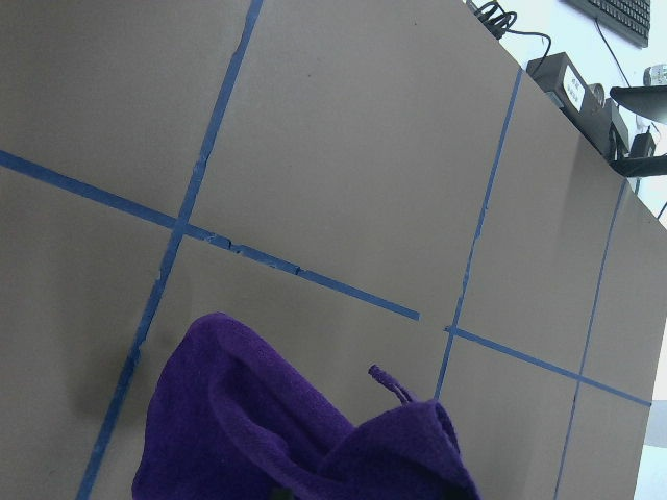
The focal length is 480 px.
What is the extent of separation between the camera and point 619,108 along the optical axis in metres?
1.130

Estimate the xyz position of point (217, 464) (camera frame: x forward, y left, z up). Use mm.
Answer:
(314, 76, -137)

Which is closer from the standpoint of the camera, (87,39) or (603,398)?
(87,39)

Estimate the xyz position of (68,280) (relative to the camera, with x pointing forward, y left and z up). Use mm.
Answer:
(359, 197, -21)

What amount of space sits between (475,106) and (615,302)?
0.581 metres

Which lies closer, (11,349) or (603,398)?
(11,349)

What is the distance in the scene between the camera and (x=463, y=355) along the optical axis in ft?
2.194

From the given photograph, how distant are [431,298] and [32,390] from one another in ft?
1.438

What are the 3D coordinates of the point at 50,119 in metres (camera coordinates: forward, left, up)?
(0.346, 0.203, 0.096)

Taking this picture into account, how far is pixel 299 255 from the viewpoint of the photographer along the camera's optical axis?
1.600ft

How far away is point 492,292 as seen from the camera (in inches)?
27.69

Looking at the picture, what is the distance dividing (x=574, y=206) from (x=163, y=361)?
73.7 cm

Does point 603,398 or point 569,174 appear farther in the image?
point 603,398

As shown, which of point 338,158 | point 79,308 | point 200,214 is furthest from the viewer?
point 338,158

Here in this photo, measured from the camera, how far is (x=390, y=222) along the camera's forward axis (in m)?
0.566

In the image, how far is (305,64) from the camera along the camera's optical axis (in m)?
0.479

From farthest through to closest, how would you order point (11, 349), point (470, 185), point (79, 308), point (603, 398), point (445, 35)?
point (603, 398), point (470, 185), point (445, 35), point (79, 308), point (11, 349)

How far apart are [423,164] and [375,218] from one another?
104 mm

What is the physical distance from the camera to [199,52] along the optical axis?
412mm

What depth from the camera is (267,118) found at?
456mm

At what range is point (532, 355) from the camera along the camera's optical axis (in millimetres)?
783

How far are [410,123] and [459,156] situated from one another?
0.100m

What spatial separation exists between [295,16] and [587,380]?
833 millimetres
